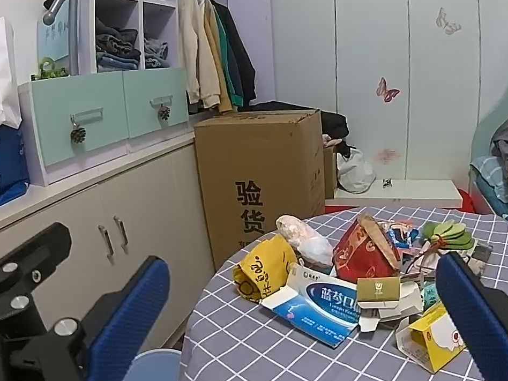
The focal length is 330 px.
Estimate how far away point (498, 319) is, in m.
0.069
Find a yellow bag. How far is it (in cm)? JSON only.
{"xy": [260, 275], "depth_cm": 39.2}
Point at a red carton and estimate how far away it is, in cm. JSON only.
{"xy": [364, 253], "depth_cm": 41.4}
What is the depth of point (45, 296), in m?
0.573
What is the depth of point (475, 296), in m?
0.081
